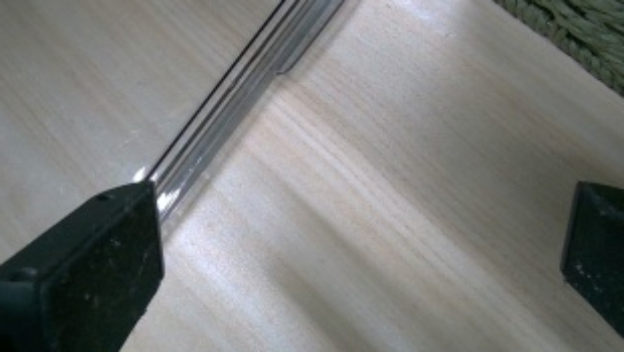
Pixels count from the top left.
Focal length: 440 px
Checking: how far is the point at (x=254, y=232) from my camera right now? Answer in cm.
Its depth is about 13.3 cm.
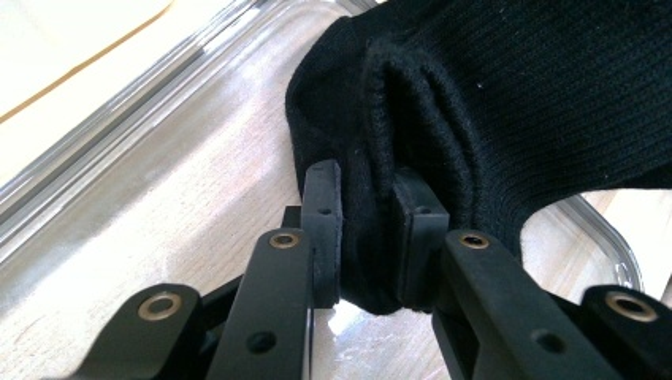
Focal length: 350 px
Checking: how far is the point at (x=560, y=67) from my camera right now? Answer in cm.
Its depth is about 8.1 cm.
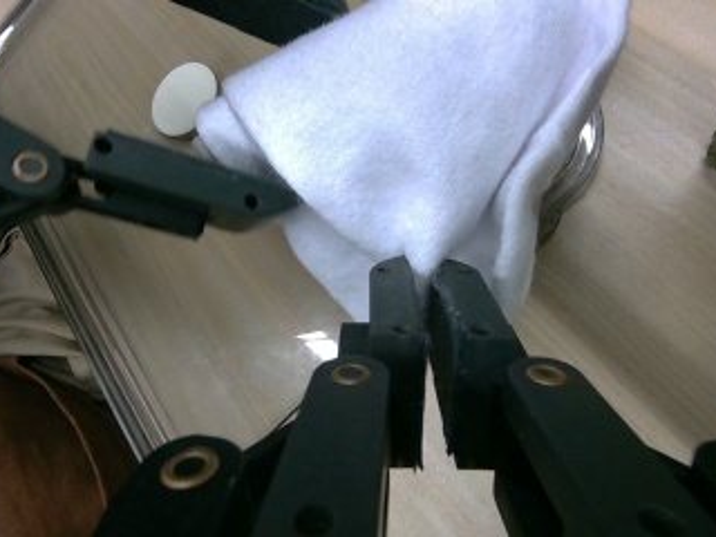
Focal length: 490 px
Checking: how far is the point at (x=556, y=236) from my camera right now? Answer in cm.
Its depth is about 14.7 cm.
